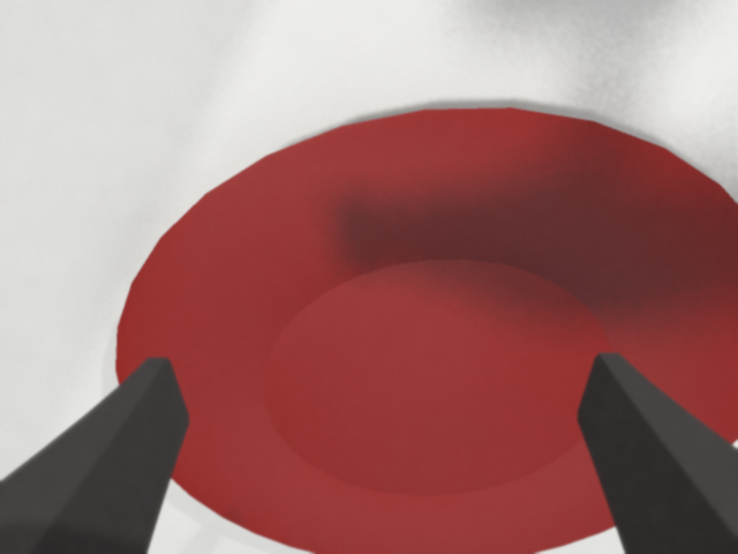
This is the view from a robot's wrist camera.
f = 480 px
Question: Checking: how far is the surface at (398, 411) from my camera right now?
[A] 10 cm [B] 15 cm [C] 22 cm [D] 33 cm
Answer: [C] 22 cm

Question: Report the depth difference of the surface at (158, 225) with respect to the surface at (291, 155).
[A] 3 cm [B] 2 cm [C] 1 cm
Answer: [A] 3 cm

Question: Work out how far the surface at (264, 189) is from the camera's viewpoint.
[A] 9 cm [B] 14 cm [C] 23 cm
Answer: [B] 14 cm

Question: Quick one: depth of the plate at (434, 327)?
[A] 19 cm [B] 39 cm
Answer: [A] 19 cm

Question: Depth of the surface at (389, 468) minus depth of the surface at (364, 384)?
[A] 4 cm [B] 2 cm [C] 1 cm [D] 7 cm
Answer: [A] 4 cm

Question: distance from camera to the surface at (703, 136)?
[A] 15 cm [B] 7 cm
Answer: [A] 15 cm

